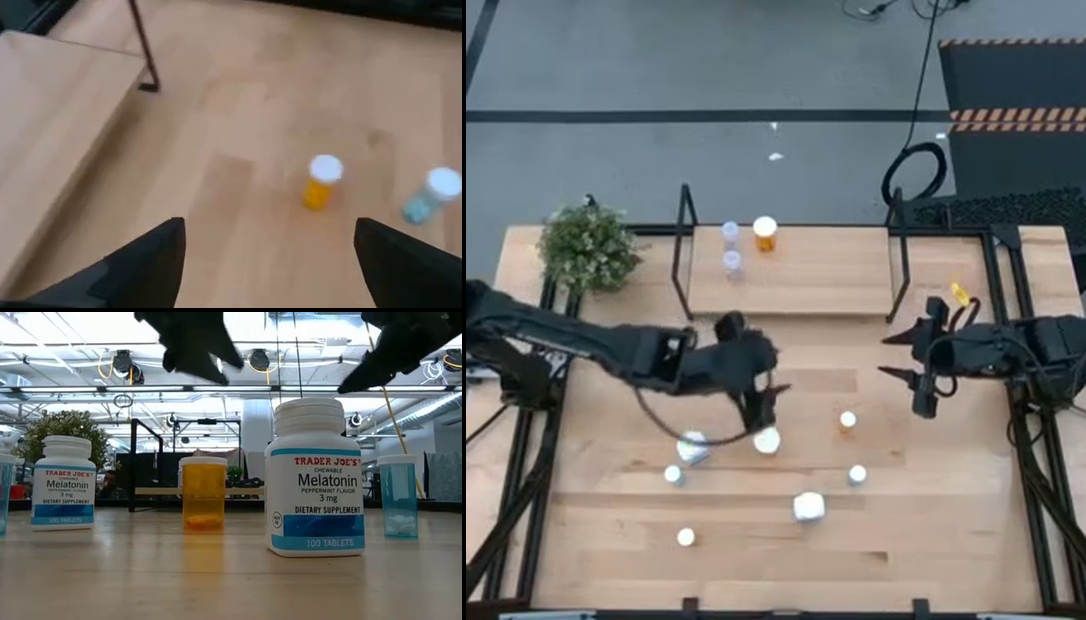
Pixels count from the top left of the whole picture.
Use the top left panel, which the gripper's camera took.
**Is the gripper's aim off the orange bottle at 318,183 by no more than 30 millimetres?**
No

**How far to go forward till I'm level with the orange bottle at 318,183 (millimeters)?**
156 millimetres

**What's the approach distance from the fingertips to the blue bottle at 430,193 (millimeters)?**
148 millimetres

**Tell me if the blue bottle at 430,193 is further right than the fingers.**
Yes

